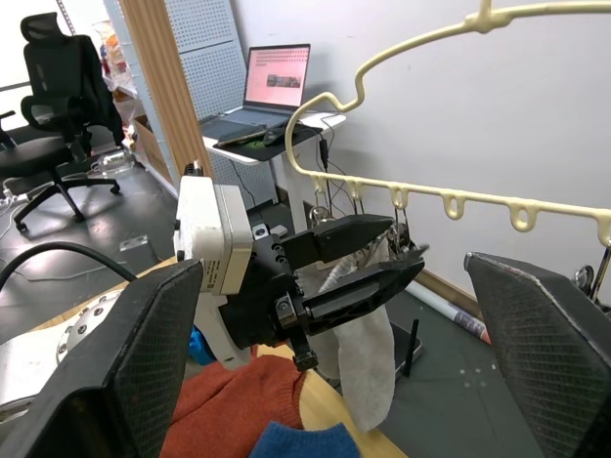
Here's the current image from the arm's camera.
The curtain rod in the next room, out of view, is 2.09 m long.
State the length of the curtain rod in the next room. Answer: The curtain rod in the next room is 2.09 m long.
depth from camera for the point at (531, 398) Answer: About 7.7 centimetres
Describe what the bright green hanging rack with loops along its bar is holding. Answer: The hanging rack is pale yellow, not bright green, and it has metal clips and a light grey cloth item hanging from it.
depth of the laptop at (275, 82) Answer: About 129.0 centimetres
Give an estimate of the distance between the laptop at (275, 82) and the point at (221, 353). Answer: About 122.3 centimetres
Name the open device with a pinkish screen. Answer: A laptop
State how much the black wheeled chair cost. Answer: Can't tell from the photo
